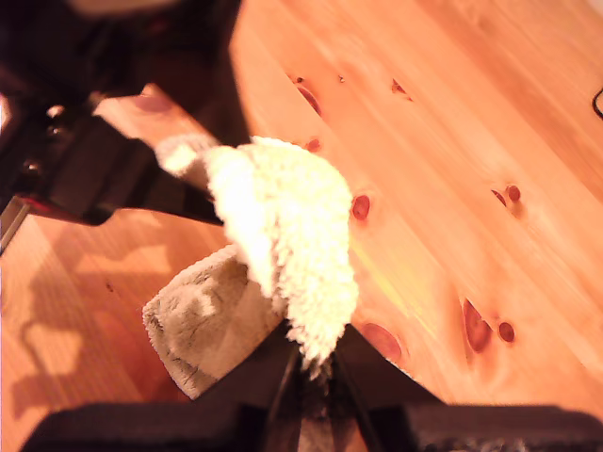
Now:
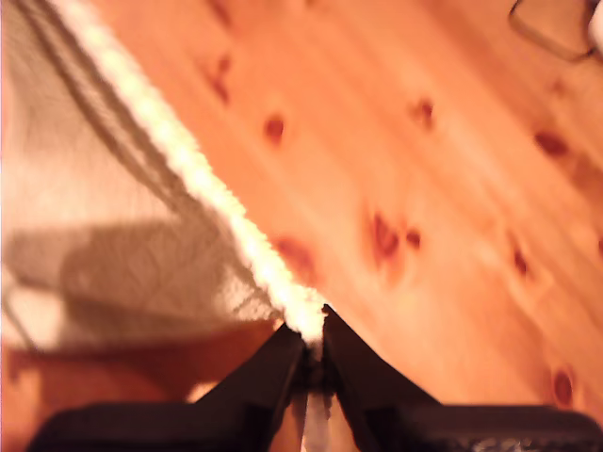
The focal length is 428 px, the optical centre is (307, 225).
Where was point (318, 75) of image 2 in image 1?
[405, 158]
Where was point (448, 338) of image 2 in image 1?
hidden
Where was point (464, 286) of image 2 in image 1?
[562, 389]
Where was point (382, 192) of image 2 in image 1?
[472, 279]
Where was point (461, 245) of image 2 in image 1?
[557, 342]
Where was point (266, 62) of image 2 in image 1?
[355, 144]
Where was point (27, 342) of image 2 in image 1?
hidden
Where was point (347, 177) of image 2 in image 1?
[435, 261]
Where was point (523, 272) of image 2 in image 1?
out of view
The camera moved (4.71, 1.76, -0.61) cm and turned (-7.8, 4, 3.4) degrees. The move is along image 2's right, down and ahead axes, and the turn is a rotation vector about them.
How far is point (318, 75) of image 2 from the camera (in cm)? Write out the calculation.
Match in image 1: (405, 158)
Lens distortion: small
Corrected for the turn = (405, 158) rotated by (7.8, -4, -3.4) degrees = (371, 93)
Parallax in x = 371 - 318 = 53 px
Pixels from centre = 371 - 307 = 64 px
Depth = (focal length * move right - pixels from centre * move ahead) / parallax = (428 * 4.71 - 64 * (-0.61)) / 53 = (2015.88 - (-39.04)) / 53 = 2054.92 / 53 = 38.8 cm
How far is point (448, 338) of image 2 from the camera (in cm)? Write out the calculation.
Match in image 1: hidden, so can't triangulate
Depth ~ 35.5 cm
